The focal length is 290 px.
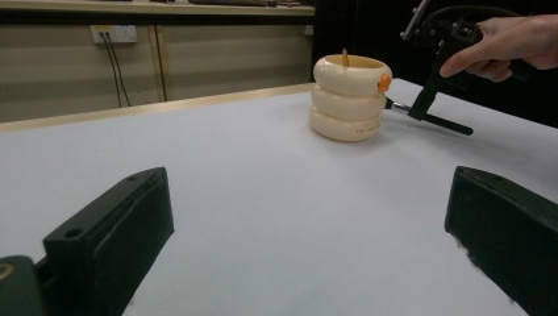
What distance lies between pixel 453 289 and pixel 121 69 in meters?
1.519

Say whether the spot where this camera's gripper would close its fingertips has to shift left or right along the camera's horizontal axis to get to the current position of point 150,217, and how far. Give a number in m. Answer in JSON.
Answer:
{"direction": "left", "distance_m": 0.045}

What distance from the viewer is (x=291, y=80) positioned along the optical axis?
2.001m

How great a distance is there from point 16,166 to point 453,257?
1.385 feet

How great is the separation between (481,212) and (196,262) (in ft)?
0.602

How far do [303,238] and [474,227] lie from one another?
0.161m

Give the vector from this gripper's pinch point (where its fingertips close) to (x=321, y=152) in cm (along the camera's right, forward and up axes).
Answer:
(4.4, 25.1, 1.5)

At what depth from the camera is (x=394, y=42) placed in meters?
1.255

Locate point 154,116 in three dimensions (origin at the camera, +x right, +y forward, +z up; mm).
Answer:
(-184, 419, 62)

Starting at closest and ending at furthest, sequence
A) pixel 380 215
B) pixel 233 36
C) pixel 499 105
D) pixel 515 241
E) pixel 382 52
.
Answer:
1. pixel 515 241
2. pixel 380 215
3. pixel 499 105
4. pixel 382 52
5. pixel 233 36

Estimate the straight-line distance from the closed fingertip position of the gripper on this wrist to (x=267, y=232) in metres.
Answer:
0.139

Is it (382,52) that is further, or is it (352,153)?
(382,52)

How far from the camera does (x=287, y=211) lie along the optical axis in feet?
0.866

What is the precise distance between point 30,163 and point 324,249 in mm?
313

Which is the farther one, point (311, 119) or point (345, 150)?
point (311, 119)

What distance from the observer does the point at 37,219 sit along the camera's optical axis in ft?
0.764

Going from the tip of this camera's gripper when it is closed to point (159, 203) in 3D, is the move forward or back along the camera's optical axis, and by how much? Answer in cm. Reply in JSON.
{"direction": "back", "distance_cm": 3.0}

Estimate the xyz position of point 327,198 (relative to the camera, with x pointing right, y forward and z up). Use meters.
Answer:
(0.047, 0.284, -0.040)

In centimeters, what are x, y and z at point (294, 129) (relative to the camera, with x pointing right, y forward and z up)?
(2.1, 41.4, 4.1)

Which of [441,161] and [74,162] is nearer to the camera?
[74,162]

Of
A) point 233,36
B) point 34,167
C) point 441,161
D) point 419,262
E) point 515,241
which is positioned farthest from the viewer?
point 233,36

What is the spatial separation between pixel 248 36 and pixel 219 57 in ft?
0.706

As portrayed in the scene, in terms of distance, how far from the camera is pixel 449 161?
1.201 ft

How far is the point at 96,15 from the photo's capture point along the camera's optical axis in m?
0.911

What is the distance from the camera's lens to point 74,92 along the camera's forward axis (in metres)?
1.264

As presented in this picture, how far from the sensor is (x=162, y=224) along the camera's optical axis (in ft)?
0.280

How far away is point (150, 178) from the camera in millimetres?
81
